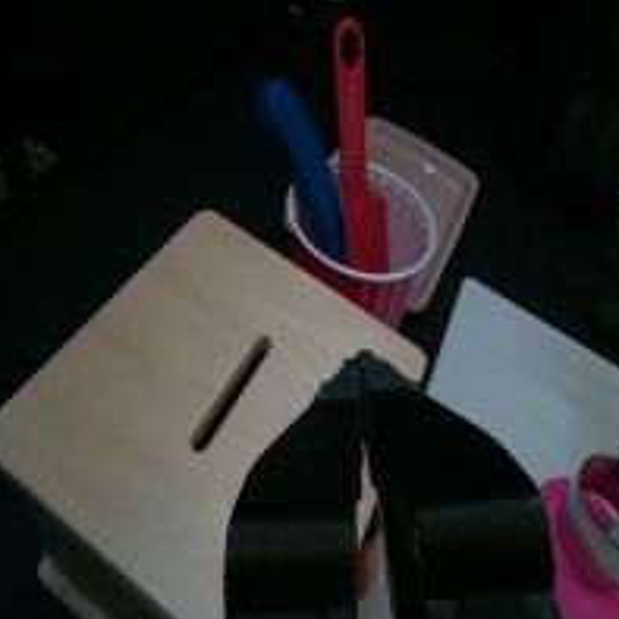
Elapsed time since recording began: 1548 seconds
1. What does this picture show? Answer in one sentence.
A black gripper is above a light wooden stool-like object with a slot in its top, near a red cup with a white rim holding red and blue utensils, a pinkish tray-like item, a pale flat board and a bright pink object.
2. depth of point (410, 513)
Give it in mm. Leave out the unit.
82
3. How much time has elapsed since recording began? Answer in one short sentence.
1548 seconds have elapsed since recording began.
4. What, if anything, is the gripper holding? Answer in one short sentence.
The gripper does not appear to be holding anything.
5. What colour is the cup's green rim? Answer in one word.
White
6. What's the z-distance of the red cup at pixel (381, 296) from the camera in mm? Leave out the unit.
295
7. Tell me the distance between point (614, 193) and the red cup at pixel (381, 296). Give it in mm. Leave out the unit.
422
